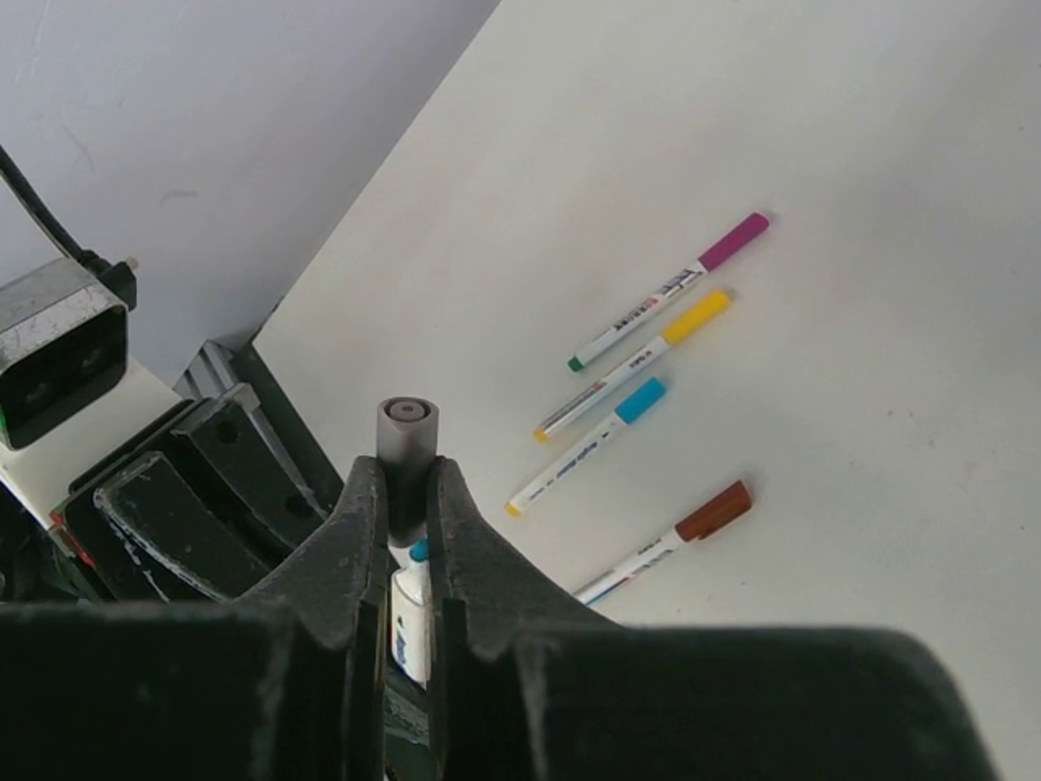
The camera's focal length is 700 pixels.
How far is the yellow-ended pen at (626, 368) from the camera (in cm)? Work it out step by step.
Actual size ~ 14.1 cm
Opposite edges: (536, 437), (726, 294)
Size in the image = sqrt((726 - 536)**2 + (437 - 294)**2) = 238 px
Depth = focal length * actual size / size in the image = 700 * 14.1 / 238 = 41.5 cm
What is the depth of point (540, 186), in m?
0.530
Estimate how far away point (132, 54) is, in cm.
58.2
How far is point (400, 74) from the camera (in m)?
0.690
